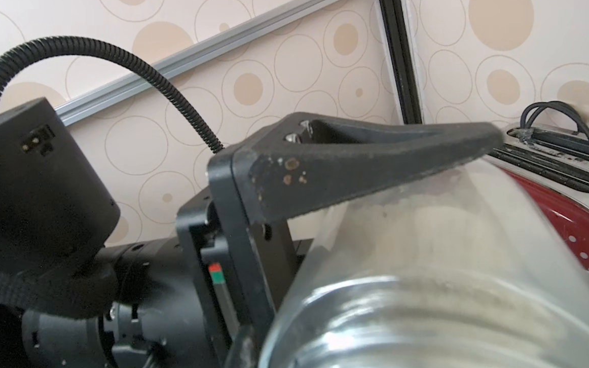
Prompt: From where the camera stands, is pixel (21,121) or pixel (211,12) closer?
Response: pixel (21,121)

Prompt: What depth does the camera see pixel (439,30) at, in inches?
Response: 24.3 inches

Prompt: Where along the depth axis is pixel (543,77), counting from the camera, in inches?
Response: 19.5 inches

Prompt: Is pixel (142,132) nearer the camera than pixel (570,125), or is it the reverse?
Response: pixel (570,125)

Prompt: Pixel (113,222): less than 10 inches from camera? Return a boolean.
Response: true

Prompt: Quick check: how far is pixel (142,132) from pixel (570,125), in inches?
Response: 26.1 inches

